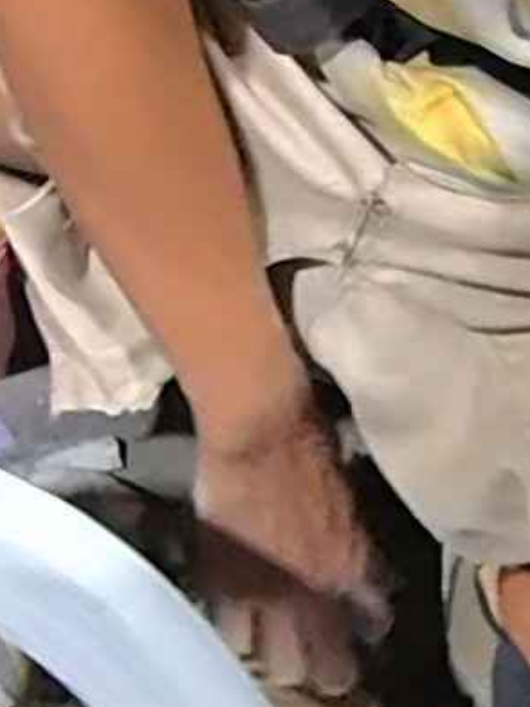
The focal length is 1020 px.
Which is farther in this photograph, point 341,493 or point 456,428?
point 341,493

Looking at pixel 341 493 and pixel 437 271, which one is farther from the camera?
pixel 341 493

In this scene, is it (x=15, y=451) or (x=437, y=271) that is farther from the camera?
(x=15, y=451)

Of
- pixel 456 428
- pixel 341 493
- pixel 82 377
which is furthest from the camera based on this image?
pixel 82 377

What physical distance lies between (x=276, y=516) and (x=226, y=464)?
3.7 centimetres

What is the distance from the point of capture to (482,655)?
1.786 ft

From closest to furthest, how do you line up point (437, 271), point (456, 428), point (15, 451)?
point (437, 271)
point (456, 428)
point (15, 451)

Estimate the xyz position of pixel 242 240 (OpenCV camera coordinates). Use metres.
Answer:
(-0.009, -0.046, 0.418)

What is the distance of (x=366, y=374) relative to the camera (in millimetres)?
453

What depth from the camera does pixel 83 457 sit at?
2.131 feet

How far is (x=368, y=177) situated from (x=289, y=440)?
0.17 m

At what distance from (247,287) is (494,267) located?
0.11 metres

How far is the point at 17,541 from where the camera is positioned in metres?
0.40

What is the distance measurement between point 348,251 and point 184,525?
29.7cm

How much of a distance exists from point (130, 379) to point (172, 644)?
0.17 meters

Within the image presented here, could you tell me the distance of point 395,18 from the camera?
0.35m

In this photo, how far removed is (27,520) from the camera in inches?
15.81

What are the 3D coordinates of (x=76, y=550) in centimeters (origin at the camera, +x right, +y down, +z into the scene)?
(-7.1, 7.2, 39.7)

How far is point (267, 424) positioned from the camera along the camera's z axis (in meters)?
0.48

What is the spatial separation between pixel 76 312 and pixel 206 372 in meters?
0.12

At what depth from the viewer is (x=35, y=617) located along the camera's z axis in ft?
1.36

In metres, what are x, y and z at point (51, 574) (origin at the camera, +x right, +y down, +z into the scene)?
(-0.082, 0.082, 0.403)

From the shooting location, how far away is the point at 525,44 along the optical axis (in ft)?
0.97
